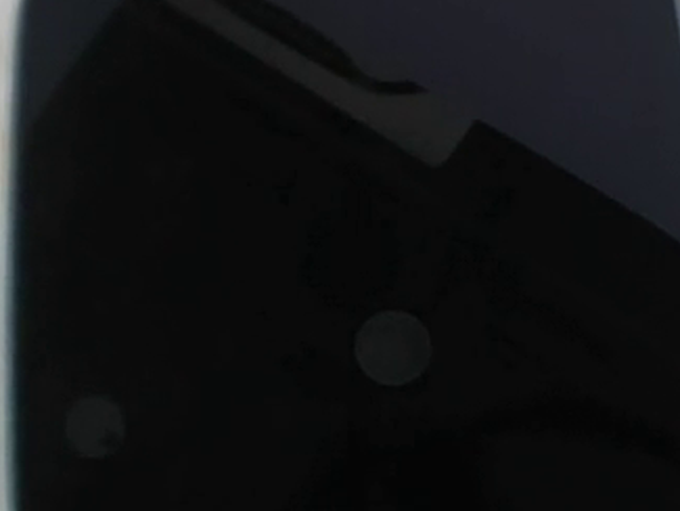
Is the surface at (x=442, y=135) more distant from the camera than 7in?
No

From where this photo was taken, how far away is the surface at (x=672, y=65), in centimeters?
Roughly 10.4cm

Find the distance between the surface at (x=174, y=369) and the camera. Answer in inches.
Roughly 3.9in

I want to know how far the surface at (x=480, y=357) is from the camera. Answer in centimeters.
Roughly 9.9cm

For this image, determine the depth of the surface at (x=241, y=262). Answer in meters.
Roughly 0.102m

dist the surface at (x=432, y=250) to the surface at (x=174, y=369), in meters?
Roughly 0.027m

